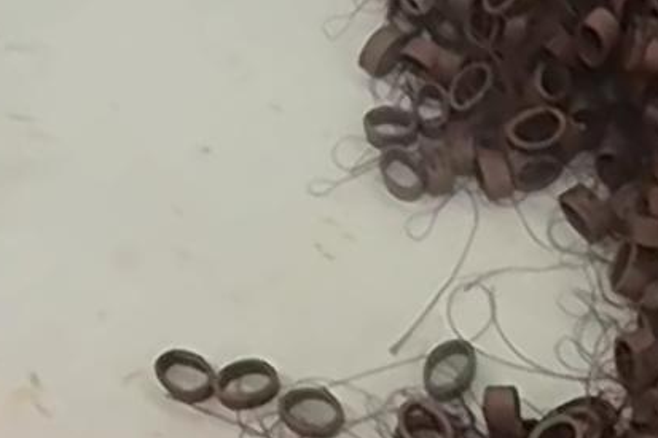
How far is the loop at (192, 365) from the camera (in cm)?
34.7
